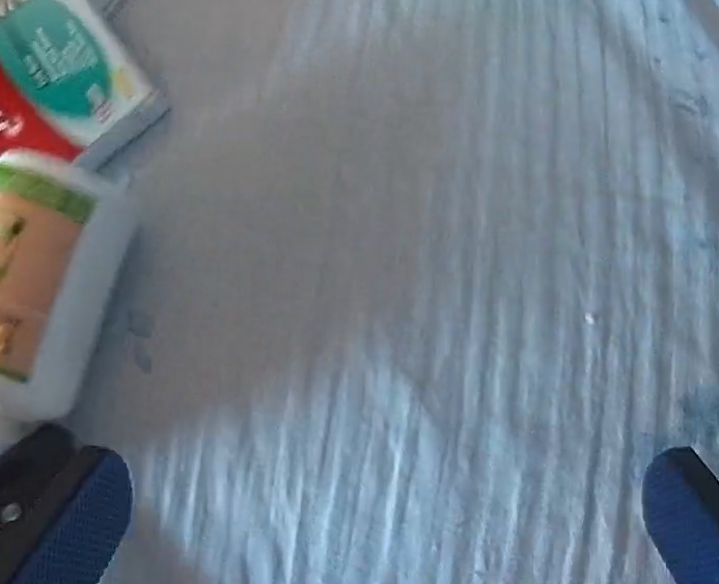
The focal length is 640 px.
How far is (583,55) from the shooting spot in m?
0.190

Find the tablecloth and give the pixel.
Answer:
(453, 233)

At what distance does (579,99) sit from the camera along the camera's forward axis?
187 mm

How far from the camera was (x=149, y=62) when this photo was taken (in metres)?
0.216

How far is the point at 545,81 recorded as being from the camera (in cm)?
19.1

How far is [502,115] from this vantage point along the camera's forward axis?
0.625ft

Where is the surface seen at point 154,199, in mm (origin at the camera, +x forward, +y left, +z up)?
(203, 68, 30)

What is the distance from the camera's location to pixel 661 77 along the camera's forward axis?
184mm

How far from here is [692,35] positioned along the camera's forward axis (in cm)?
18.6

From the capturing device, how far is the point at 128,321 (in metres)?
0.193
